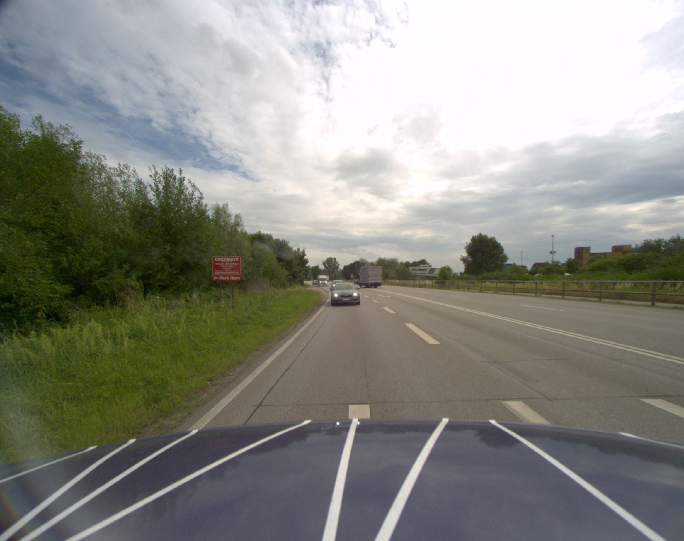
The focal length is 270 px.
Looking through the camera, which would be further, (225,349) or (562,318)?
(562,318)

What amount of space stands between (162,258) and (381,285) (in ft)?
119

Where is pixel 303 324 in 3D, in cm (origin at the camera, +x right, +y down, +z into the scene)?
(-149, 216, 1054)

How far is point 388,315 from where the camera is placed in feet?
39.1

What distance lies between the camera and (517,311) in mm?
11688

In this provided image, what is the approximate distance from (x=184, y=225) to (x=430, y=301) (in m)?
15.1

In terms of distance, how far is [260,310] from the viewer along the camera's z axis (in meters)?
12.7

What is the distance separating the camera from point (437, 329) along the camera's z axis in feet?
27.2

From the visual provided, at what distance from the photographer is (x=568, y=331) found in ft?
24.0

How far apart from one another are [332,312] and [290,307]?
8.84 feet

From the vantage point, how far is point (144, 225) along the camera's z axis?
43.4ft

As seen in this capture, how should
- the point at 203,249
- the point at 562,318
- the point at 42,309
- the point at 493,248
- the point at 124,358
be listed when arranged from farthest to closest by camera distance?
the point at 493,248, the point at 203,249, the point at 562,318, the point at 42,309, the point at 124,358

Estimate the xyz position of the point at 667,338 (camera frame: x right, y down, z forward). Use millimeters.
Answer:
(8025, 1672, 6057)

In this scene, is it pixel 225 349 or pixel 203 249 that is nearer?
pixel 225 349

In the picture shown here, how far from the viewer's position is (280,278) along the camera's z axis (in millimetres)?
35720

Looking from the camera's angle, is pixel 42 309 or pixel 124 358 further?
pixel 42 309

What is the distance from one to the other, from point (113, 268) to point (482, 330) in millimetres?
14697

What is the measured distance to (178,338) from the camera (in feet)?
20.5

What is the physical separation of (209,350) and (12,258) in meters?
4.43

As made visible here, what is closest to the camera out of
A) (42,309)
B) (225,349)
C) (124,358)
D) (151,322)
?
(124,358)

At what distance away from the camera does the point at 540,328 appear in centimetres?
788

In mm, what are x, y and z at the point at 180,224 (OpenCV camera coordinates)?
(-8196, -2281, 14239)

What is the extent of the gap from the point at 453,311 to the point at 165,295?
14100 millimetres
